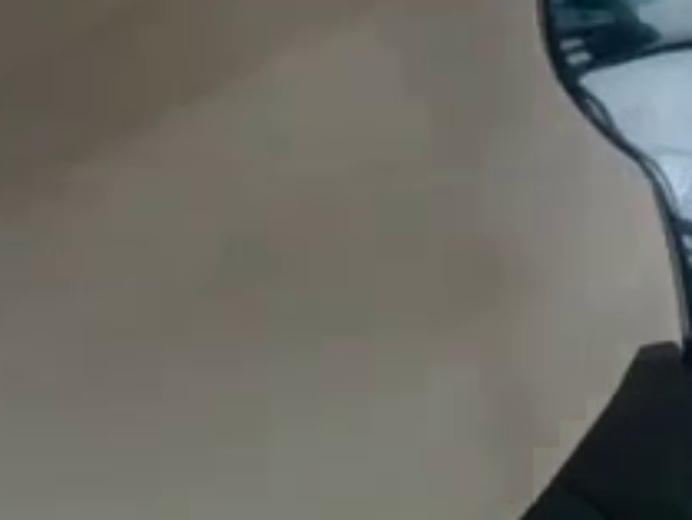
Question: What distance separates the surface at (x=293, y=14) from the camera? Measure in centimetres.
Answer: I'd estimate 10.4 cm.

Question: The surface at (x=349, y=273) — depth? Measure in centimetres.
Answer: Close to 11.4 cm.

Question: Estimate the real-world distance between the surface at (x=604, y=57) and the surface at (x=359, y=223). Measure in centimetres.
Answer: 3.2 cm

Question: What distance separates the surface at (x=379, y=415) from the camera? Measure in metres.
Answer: 0.120 m from the camera.

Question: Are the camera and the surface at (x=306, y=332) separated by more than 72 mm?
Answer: yes

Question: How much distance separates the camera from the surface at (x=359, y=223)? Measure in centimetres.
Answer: The camera is 11.3 cm from the surface at (x=359, y=223).

